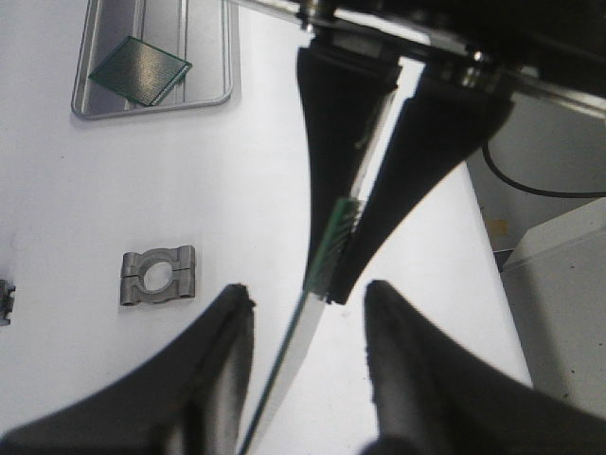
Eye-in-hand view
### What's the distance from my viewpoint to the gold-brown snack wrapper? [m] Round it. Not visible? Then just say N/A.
N/A

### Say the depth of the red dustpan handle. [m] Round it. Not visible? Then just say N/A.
N/A

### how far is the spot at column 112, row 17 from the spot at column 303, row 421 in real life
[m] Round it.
0.41 m.

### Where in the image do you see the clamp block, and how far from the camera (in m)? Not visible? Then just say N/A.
column 159, row 277, 0.35 m

